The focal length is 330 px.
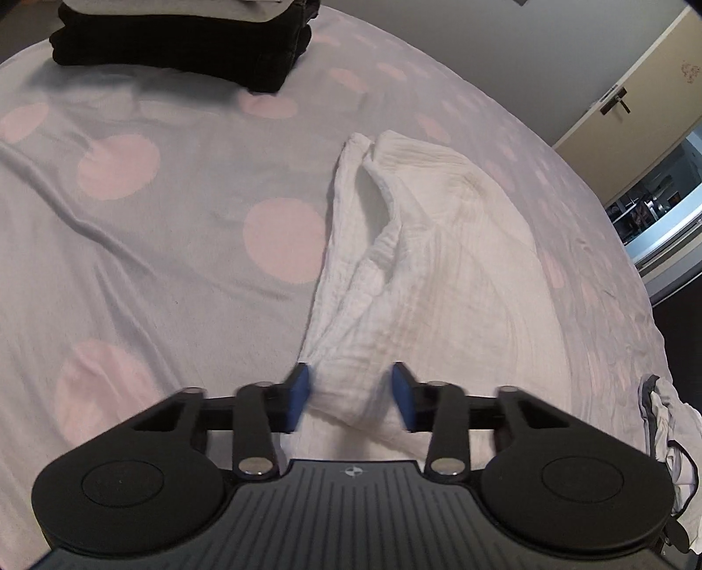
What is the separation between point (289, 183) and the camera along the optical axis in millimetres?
250

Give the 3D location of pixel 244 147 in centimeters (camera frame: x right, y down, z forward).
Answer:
(-9.1, -12.4, 24.7)

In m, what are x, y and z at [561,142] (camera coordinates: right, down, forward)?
(1.283, -0.925, 1.549)

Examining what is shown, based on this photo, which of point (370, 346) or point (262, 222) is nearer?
point (370, 346)

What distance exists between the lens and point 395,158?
0.896ft

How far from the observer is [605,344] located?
410 mm

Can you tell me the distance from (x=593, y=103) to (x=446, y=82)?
1.48 meters

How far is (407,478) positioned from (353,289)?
131 millimetres

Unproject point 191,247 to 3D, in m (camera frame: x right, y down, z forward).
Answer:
(-0.100, -0.028, 0.185)

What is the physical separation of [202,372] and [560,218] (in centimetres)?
67.5

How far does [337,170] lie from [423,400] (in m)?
0.22

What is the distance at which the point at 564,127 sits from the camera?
1.51 m

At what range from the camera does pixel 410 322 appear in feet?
0.56

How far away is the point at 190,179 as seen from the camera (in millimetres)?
208

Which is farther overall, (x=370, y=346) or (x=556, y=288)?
(x=556, y=288)

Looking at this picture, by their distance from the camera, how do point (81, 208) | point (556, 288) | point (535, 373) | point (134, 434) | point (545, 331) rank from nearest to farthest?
point (134, 434)
point (81, 208)
point (535, 373)
point (545, 331)
point (556, 288)

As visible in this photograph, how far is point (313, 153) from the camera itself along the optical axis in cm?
28.2

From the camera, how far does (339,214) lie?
0.23 meters

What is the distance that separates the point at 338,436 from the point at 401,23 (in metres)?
1.84

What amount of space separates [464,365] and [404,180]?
16.4cm

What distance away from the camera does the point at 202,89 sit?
0.856 feet

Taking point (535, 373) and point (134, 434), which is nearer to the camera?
point (134, 434)

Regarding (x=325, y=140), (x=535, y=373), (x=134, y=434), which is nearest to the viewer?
(x=134, y=434)
